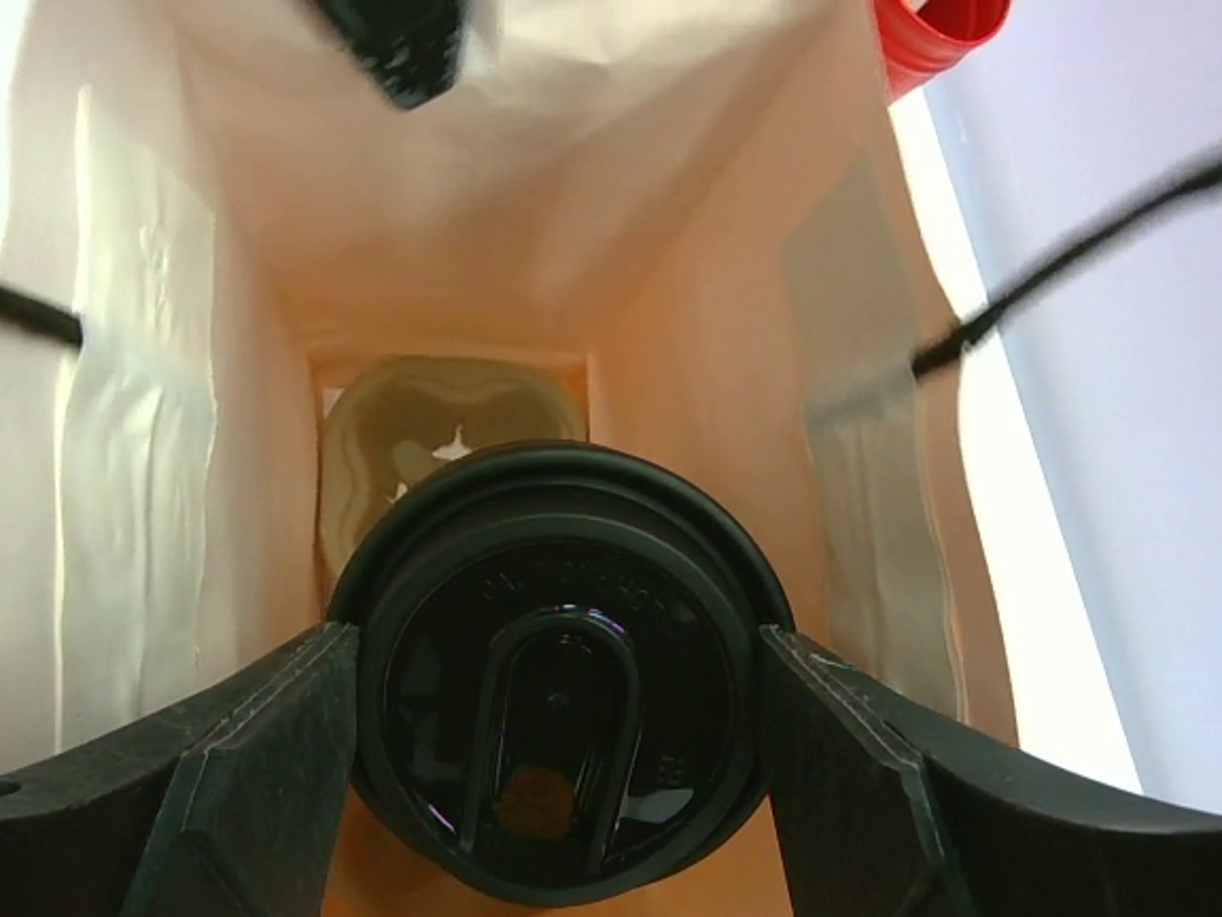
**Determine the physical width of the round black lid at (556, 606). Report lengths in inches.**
2.6 in.

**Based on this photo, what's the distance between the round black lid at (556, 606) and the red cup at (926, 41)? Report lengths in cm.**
35.2 cm.

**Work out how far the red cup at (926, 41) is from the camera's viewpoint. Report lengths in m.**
0.360 m.

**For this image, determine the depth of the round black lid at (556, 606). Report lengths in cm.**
13.5 cm.

